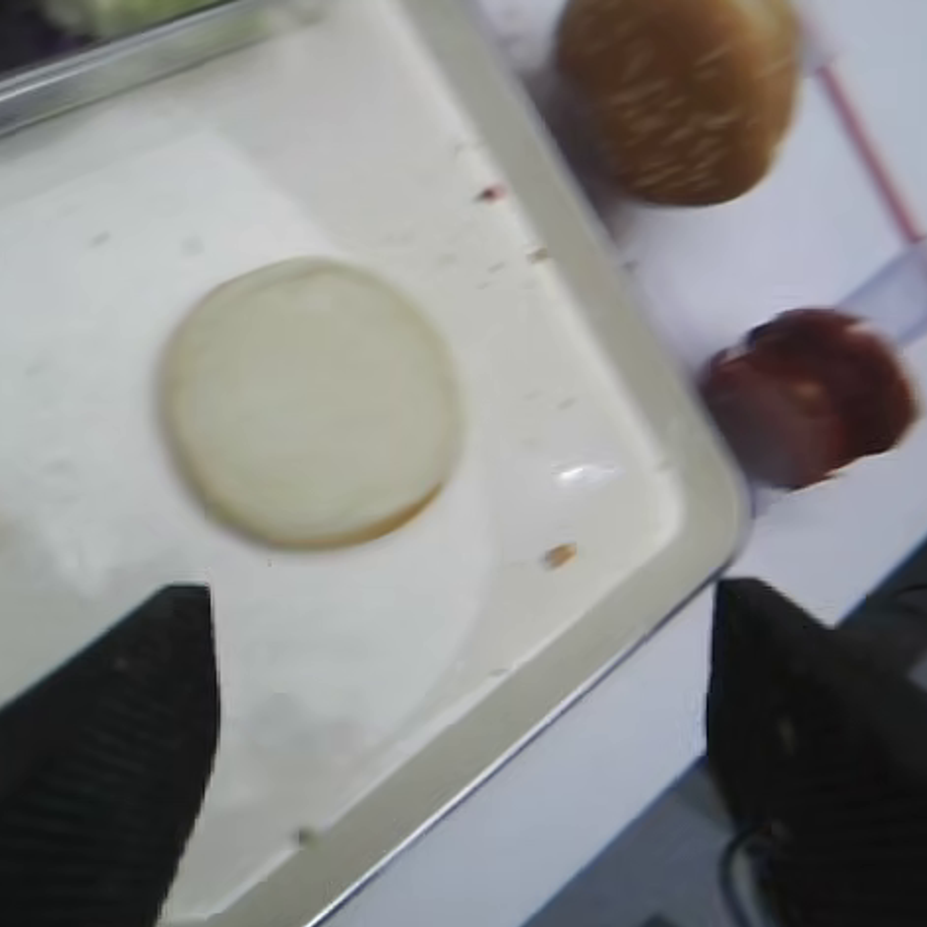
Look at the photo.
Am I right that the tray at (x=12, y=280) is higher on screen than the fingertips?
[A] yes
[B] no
[A]
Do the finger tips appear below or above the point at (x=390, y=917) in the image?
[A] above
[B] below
[A]
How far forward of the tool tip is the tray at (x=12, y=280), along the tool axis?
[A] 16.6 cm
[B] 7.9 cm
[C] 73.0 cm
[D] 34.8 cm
[A]
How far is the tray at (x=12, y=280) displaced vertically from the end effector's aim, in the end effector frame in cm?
Up by 0.9 cm.
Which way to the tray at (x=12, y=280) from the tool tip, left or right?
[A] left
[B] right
[A]
